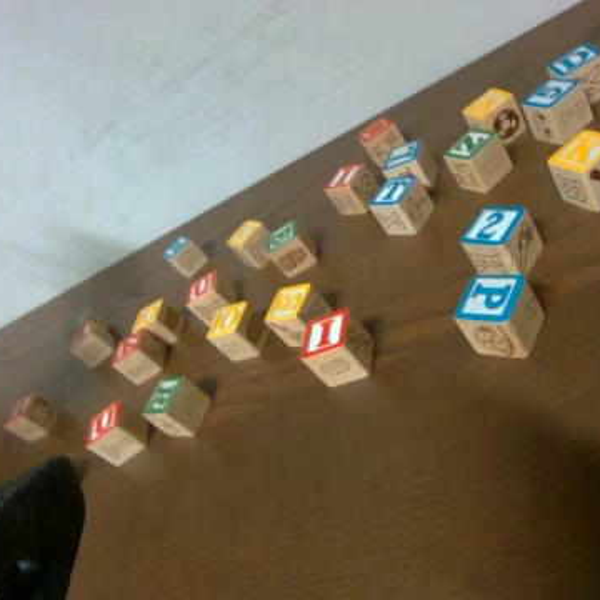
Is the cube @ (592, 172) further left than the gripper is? No.
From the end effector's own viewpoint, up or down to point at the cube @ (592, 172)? Head up to aim at the cube @ (592, 172).
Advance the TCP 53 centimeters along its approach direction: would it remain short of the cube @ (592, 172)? No.
